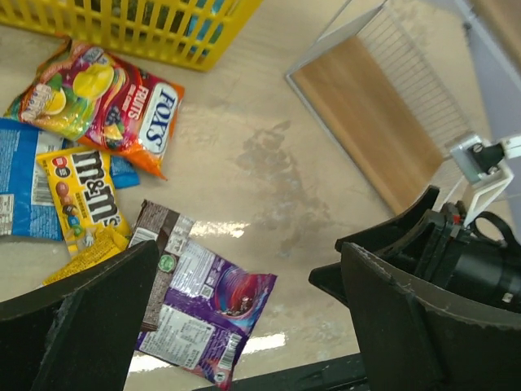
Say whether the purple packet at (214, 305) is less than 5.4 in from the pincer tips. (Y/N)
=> N
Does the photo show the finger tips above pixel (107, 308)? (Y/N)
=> Y
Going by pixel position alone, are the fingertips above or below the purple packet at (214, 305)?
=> above
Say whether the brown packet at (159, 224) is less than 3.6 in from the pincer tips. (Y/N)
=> N
